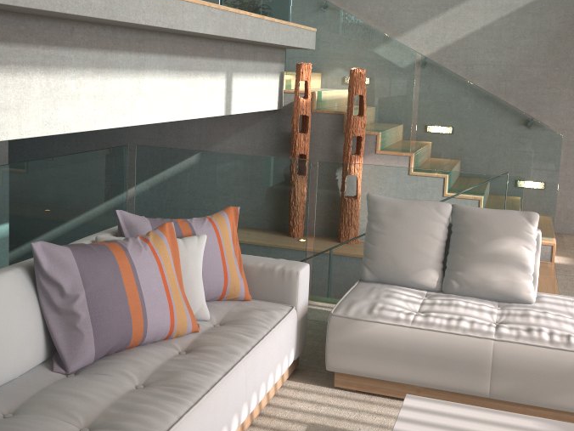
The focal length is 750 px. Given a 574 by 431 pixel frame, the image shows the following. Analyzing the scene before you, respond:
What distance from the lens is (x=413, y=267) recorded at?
4210mm

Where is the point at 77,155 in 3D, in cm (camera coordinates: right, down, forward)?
(-136, -39, 482)

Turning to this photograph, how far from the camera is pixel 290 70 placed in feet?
23.6

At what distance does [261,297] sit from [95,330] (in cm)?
112

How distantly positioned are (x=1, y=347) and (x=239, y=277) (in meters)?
1.34

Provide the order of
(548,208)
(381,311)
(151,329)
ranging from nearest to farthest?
(151,329) < (381,311) < (548,208)

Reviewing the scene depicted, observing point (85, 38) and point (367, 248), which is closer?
point (85, 38)

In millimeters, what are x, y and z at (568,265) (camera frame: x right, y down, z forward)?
(2439, 429, 6593)

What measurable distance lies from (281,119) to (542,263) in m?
2.71

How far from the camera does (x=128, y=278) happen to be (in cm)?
306

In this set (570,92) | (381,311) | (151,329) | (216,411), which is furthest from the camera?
(570,92)

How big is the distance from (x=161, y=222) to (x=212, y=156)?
5.57 ft

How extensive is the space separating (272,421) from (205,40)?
9.52 ft

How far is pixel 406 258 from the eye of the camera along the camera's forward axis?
13.8ft

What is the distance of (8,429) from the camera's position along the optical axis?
95.2 inches

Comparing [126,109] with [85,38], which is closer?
[85,38]

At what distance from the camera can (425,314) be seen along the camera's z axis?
149 inches

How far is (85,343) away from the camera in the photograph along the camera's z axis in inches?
116

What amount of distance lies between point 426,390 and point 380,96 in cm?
382

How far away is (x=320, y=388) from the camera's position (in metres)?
3.83

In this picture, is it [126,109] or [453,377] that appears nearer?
[453,377]

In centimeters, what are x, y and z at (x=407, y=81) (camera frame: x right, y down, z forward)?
(112, -124, 687)

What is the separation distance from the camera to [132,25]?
4.01 metres
